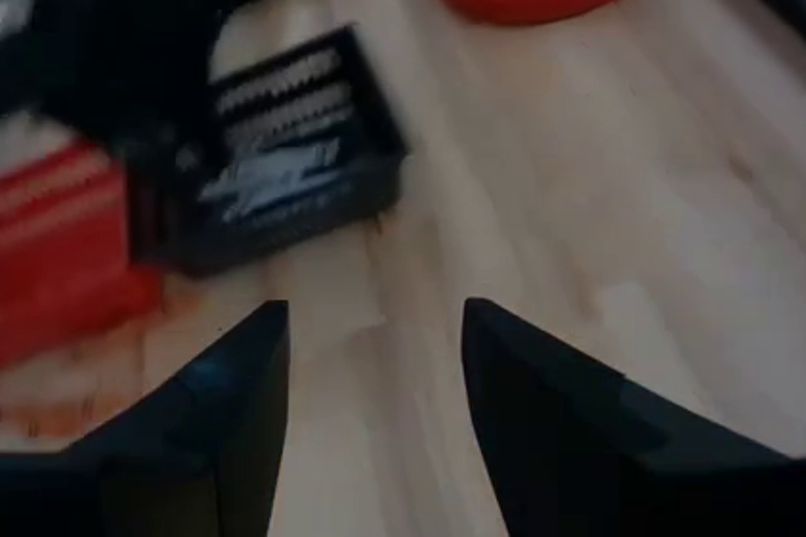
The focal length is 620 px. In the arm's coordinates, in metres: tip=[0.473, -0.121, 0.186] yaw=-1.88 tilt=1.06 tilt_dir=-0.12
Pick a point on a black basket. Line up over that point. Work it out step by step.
Black basket: at (302, 100)
Going straight down, the gripper lands at: (491, 535)
Gap right in the picture: about -0.071 m
Gap up in the picture: about 0.243 m
Picture right, in the arm's axes = (cos(yaw), sin(yaw)) = (cos(-1.88), sin(-1.88)) = (-0.304, -0.953)
Picture up, in the arm's axes = (-sin(yaw), cos(yaw)) = (0.953, -0.304)
Move = gap right * picture right + gap up * picture up = -0.071 * (-0.304, -0.953) + 0.243 * (0.953, -0.304) = (0.253, -0.006) m
Target = tip + move = (0.473, -0.121) + (0.253, -0.006) = (0.726, -0.127) m
Distance to move = sqrt(0.253^2 + (-0.006)^2) = 0.253 m
Already lined up (within 0.02 m)? 0.253 >= 0.02, so no
